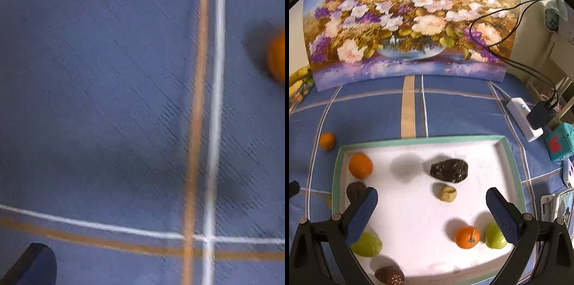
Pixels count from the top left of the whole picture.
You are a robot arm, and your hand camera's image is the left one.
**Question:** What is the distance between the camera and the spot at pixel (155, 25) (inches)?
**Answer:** 7.1

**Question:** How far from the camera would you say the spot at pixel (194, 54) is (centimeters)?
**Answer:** 17.4

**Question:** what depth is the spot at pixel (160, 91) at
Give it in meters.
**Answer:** 0.169

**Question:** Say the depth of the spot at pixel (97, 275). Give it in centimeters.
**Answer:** 14.7

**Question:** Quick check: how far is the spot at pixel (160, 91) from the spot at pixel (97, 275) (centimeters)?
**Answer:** 9.5

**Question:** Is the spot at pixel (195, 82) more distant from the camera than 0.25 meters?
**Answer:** nope

